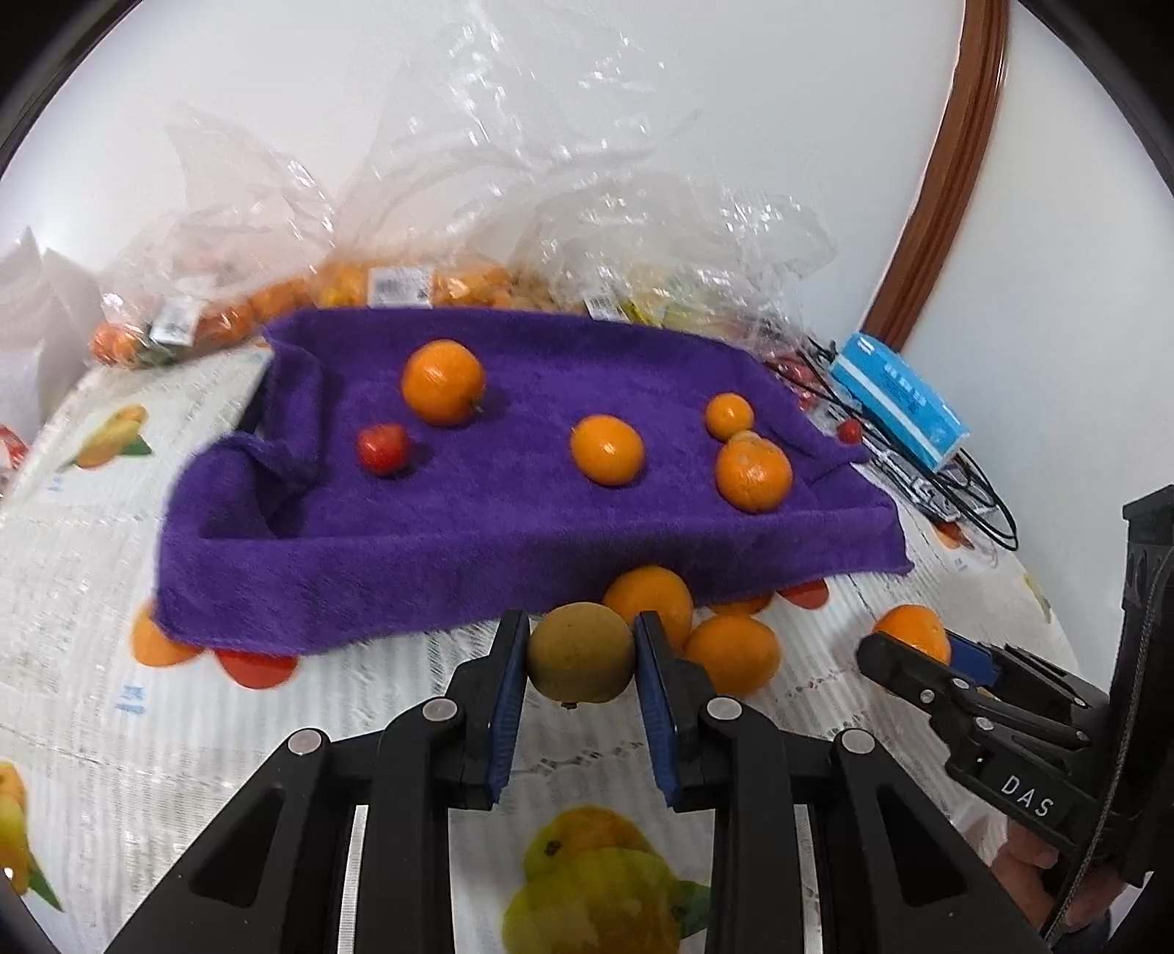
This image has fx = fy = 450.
(1) camera to the large orange at (x=442, y=385) distance pls
Solution: About 204 millimeters
(2) Checking: how far is the yellow-green fruit at (x=580, y=829) from my camera right now?
Solution: About 111 millimeters
(3) Is the purple towel at (x=287, y=548) nearer the camera than the small red fruit at (x=385, y=445), or is it the reverse?
Solution: The purple towel
(4) need width of the large orange at (x=442, y=385)
Solution: About 41 millimeters
(5) What's the straight distance from the purple towel at (x=287, y=548) over to the small red fruit at (x=385, y=445)?
Solution: About 77 millimeters
